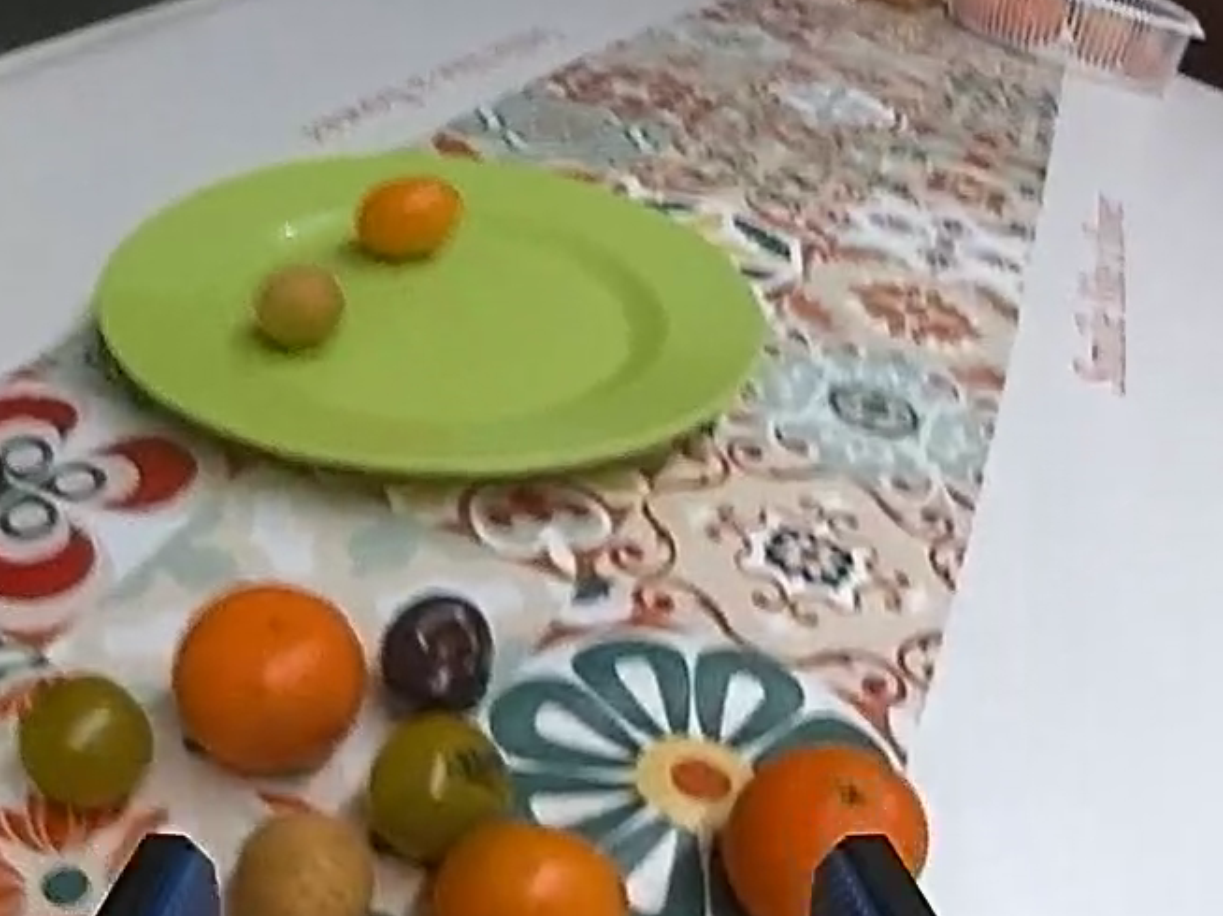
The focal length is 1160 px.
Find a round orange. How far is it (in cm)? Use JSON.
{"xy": [273, 675], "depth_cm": 22.3}
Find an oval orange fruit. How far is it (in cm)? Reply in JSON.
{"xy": [522, 903], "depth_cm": 19.5}
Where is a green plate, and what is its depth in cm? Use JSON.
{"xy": [575, 329], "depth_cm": 38.6}
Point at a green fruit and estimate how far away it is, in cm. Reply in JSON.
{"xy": [86, 743], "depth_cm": 21.4}
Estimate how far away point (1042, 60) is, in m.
0.91
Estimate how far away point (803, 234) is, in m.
0.49
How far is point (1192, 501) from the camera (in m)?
0.36
